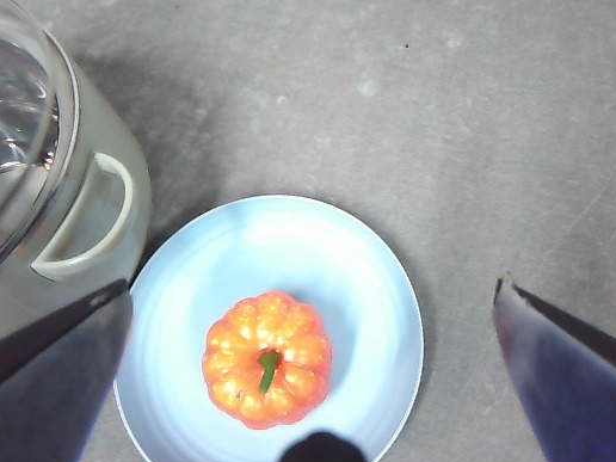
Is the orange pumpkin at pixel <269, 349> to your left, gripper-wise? Yes.
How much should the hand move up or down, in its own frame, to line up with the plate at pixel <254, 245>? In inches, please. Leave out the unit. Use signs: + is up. -4.3
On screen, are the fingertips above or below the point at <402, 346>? Above.
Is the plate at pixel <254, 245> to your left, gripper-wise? Yes.
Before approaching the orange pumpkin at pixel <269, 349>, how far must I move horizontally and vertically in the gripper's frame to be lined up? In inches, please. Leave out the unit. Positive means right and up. -1.0, -4.9
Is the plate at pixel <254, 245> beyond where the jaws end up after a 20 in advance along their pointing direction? No.
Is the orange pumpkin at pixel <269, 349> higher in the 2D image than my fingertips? No.
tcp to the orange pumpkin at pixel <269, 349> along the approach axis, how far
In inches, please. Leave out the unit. 5.5
